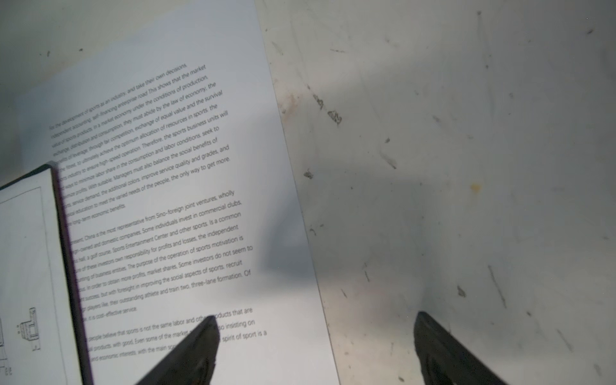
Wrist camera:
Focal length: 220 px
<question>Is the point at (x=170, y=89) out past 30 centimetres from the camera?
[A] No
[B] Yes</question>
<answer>A</answer>
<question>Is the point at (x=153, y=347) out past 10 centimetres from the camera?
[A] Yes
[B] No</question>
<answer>A</answer>
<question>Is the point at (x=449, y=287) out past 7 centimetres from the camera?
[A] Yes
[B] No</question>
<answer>A</answer>
